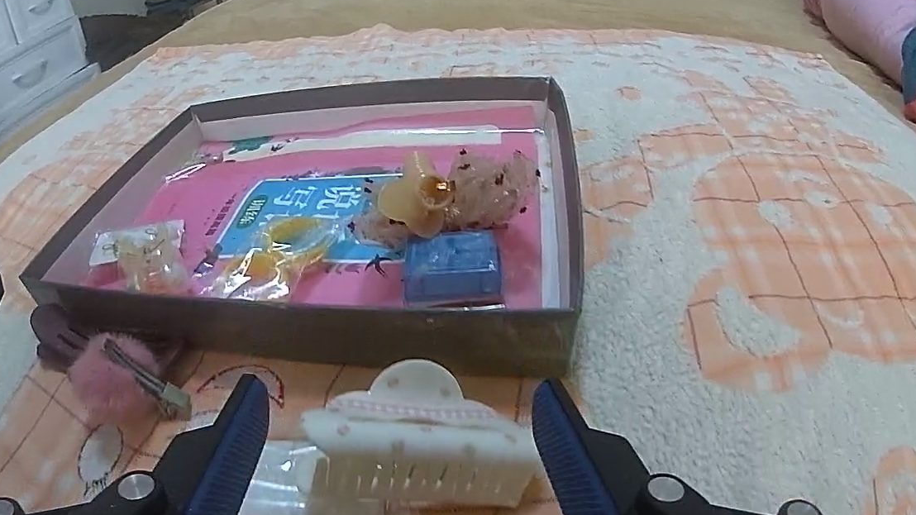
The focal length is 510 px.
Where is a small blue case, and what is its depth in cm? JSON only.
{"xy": [457, 266], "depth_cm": 21.4}
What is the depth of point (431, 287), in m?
0.216
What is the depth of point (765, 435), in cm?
14.2
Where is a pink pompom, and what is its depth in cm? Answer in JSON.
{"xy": [108, 389], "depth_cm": 17.3}
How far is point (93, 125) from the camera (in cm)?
54.0
